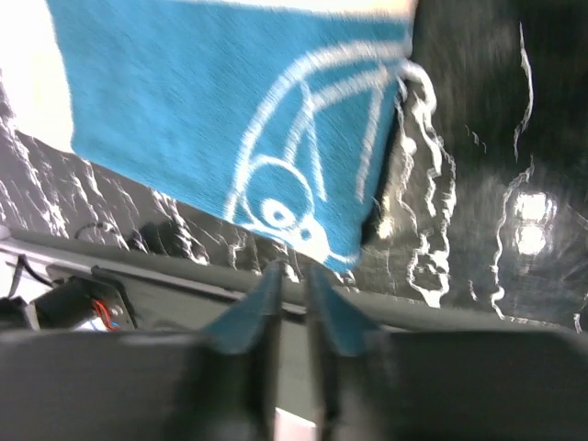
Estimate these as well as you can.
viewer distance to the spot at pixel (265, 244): 28.4 cm
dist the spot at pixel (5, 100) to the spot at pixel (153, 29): 30.9 cm
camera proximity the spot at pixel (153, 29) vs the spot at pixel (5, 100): the spot at pixel (153, 29)
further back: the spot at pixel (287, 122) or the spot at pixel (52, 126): the spot at pixel (52, 126)
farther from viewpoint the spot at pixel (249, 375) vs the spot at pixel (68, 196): the spot at pixel (68, 196)
